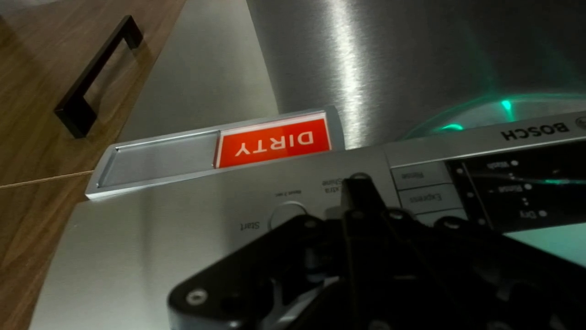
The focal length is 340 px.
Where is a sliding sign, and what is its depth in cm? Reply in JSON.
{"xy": [294, 136], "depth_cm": 23.3}
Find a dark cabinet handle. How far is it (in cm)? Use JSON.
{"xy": [74, 111], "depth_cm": 31.6}
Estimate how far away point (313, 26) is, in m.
0.370
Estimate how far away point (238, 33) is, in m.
0.388
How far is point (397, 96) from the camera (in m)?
0.257
